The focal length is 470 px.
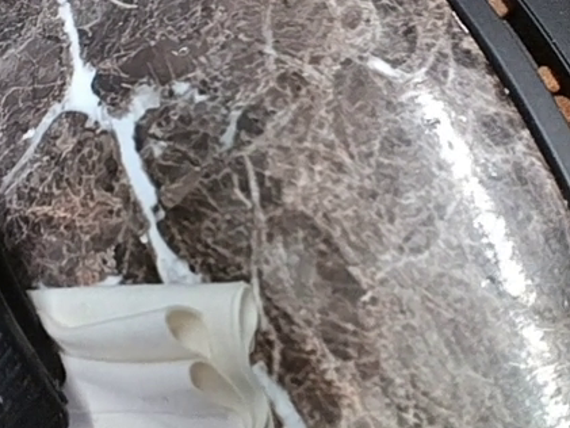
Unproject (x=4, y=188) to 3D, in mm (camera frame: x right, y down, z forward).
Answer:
(-93, -9, 135)

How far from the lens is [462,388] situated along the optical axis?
3.59 inches

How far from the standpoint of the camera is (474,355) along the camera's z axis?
9.2 cm

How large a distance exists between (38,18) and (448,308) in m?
0.175

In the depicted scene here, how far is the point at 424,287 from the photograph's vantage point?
0.099m

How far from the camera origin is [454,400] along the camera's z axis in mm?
91

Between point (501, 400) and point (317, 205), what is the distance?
0.202ft

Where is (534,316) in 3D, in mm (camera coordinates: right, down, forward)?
(56, 22, 91)

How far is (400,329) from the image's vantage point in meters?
0.098

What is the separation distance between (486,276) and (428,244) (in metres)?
0.015

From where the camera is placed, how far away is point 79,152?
130 mm

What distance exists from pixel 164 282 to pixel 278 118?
1.99 inches

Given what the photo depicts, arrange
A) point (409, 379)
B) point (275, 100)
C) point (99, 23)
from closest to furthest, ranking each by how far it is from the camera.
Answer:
point (409, 379) → point (275, 100) → point (99, 23)

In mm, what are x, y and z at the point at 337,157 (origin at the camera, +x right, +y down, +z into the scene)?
(13, -13, 111)

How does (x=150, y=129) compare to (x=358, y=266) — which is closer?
(x=358, y=266)

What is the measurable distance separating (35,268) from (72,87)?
0.199ft

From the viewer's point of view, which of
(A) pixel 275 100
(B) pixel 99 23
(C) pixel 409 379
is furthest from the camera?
(B) pixel 99 23

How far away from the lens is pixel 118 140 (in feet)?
0.419

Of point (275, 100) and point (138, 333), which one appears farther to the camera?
point (275, 100)

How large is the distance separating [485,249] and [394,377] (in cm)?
3.4

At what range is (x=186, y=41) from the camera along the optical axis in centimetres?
13.1

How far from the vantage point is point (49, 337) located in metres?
0.104

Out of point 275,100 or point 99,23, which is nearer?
point 275,100
